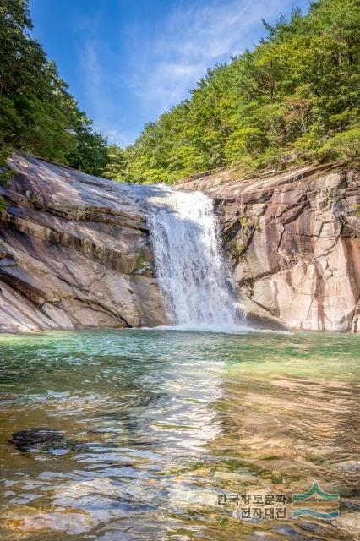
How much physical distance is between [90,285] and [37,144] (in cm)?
1087

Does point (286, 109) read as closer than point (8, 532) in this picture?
No

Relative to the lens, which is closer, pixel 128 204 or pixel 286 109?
pixel 128 204

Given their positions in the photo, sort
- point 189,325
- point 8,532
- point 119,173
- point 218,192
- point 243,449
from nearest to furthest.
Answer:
point 8,532, point 243,449, point 189,325, point 218,192, point 119,173

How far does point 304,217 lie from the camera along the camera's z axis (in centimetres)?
2098

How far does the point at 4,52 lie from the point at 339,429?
22998 millimetres

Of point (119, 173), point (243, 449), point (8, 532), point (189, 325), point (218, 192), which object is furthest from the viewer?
point (119, 173)

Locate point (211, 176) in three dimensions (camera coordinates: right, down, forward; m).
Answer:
(2.28, -6.78, 29.08)

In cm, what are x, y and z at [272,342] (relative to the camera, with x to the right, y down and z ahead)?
(299, 233, 1305)

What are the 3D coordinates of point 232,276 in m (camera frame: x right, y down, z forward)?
(2.85, 0.34, 21.80)

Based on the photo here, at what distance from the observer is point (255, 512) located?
2.47m

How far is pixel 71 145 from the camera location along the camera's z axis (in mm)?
26891

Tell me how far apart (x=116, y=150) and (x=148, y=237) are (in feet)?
115

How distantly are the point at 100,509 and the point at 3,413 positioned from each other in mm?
2431

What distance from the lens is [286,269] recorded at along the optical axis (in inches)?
829

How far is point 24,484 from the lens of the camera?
2725mm

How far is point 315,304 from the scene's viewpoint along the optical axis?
787 inches

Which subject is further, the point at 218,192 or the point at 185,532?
the point at 218,192

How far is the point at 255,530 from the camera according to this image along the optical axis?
2.27 metres

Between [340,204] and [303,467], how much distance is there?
1930 cm

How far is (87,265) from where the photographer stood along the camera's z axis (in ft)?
58.9

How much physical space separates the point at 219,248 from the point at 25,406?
1831 centimetres

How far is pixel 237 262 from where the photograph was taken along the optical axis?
22062mm
